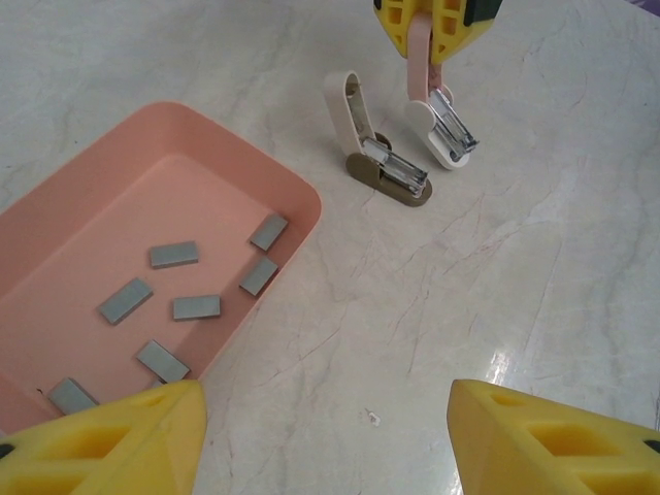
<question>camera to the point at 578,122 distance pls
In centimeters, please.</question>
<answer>38 centimeters</answer>
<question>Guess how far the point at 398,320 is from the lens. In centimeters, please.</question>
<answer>26 centimeters</answer>
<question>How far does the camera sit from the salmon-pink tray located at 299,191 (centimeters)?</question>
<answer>25 centimeters</answer>
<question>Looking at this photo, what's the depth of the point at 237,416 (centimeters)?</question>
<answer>22 centimeters</answer>
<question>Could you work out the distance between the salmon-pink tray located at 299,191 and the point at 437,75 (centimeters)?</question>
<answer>13 centimeters</answer>
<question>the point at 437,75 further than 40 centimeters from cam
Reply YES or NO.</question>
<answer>NO</answer>
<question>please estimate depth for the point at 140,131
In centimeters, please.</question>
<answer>25 centimeters</answer>
